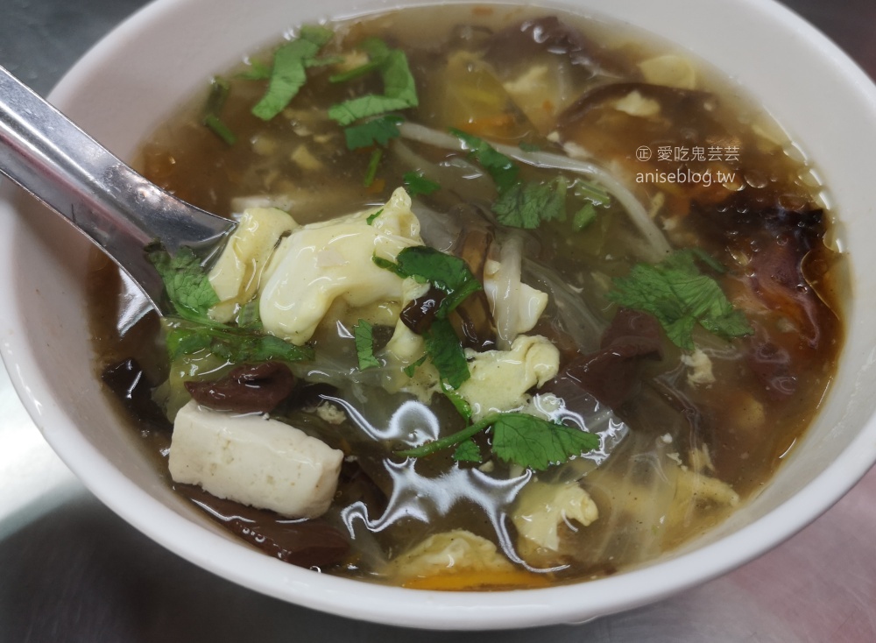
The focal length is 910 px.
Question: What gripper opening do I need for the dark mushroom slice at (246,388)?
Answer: Roughly 0.7 centimetres.

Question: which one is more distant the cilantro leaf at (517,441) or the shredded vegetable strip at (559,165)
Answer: The shredded vegetable strip.

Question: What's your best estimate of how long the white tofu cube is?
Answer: Roughly 2.5 centimetres.

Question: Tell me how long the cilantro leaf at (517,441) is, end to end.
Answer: Roughly 3.2 centimetres.

